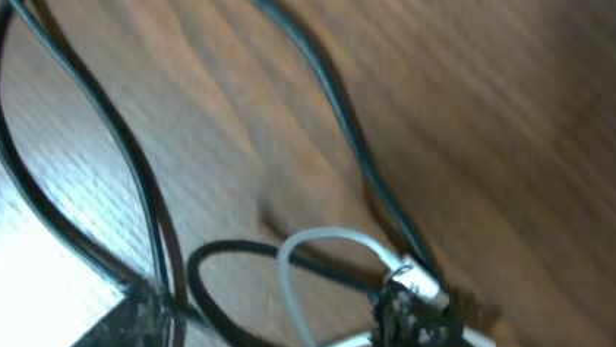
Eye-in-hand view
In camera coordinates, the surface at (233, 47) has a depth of 7.3 inches.
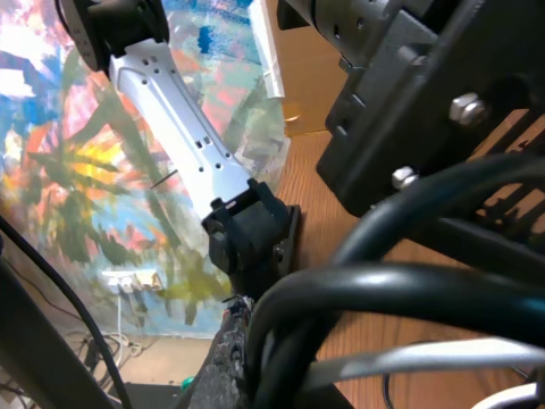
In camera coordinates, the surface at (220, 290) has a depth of 52.8 inches.
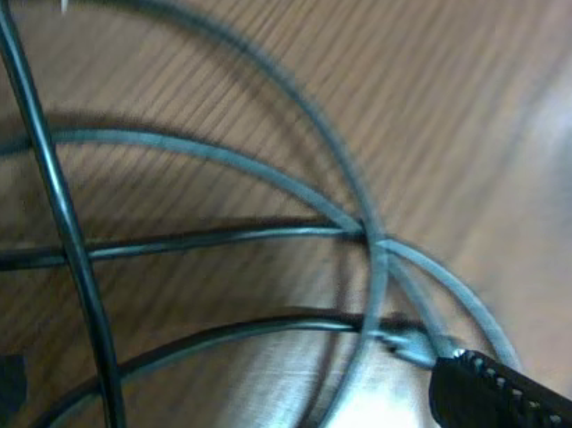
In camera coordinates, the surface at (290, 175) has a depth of 5.6 inches.
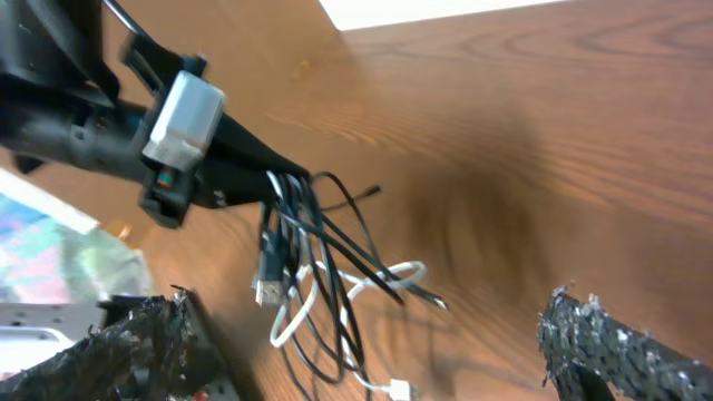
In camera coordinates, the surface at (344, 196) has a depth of 22.4 inches.
